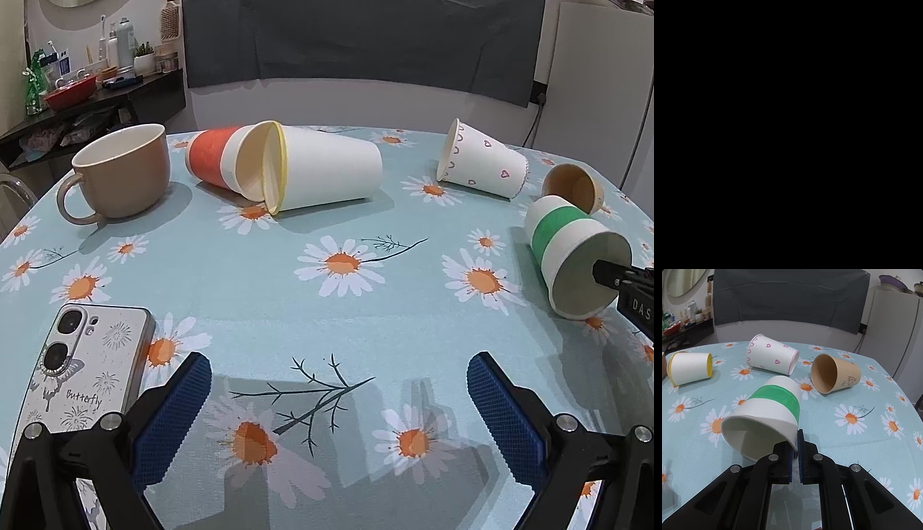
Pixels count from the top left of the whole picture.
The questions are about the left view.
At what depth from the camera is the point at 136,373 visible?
140 mm

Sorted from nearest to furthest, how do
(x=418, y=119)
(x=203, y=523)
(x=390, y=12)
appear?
(x=203, y=523), (x=390, y=12), (x=418, y=119)

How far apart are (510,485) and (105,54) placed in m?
1.25

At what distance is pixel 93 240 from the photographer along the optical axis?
0.769ft

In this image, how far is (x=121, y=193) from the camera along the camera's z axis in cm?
23.2

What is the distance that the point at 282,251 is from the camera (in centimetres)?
22.9

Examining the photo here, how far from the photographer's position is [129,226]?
0.25m

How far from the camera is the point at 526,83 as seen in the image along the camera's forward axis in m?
0.82

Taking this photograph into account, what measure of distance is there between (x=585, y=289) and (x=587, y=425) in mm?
105

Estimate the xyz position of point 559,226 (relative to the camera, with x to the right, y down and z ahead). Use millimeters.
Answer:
(165, -28, 182)

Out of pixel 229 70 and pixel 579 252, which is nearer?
pixel 579 252

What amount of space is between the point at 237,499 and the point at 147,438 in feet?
0.23

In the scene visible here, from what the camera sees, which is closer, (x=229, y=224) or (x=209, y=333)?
(x=209, y=333)

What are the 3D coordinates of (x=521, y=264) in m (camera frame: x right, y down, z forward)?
(0.161, -0.001, 0.229)

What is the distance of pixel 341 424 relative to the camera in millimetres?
136

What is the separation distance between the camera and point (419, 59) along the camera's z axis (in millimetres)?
791

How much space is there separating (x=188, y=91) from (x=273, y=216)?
0.86 metres
